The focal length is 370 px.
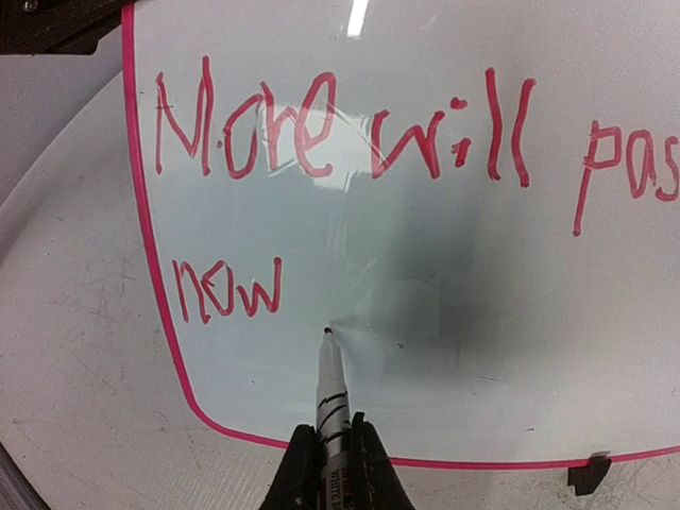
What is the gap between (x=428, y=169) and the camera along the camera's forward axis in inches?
4.55

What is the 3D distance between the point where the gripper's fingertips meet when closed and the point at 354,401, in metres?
0.070

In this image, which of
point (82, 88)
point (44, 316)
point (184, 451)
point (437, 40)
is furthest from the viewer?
point (82, 88)

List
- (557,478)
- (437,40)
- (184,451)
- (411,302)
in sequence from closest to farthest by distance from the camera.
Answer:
1. (437,40)
2. (411,302)
3. (557,478)
4. (184,451)

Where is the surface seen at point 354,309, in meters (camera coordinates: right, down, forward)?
(0.009, 0.021, 0.142)

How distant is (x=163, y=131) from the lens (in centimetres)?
13.0

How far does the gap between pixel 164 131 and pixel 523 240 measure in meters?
0.142

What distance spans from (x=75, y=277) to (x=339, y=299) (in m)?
0.317

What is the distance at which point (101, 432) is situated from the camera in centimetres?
23.0

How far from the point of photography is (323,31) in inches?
4.13

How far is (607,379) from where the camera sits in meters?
0.128

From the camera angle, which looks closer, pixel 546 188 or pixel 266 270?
pixel 546 188

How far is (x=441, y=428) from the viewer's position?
158 millimetres

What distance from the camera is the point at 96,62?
52.0cm

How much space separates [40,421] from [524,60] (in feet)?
1.375

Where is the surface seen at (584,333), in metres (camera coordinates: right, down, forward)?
(0.104, 0.032, 0.123)

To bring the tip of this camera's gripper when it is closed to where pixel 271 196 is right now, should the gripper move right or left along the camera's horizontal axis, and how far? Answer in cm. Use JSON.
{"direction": "left", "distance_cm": 2.4}

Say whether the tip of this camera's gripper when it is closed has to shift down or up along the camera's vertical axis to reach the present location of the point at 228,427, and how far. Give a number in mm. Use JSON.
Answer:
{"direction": "down", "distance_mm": 49}

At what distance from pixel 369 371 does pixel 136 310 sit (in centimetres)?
22.5

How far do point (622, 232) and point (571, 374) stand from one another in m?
0.067

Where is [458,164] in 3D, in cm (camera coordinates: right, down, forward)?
(4.1, -3.0, 11.3)

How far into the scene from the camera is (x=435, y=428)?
15.9cm

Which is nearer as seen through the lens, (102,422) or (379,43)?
(379,43)

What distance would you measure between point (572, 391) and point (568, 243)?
0.074m

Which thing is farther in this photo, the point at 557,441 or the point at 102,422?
the point at 102,422

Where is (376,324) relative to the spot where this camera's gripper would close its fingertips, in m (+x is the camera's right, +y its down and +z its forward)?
(0.015, -0.024, 0.049)

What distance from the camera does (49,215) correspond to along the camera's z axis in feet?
1.234
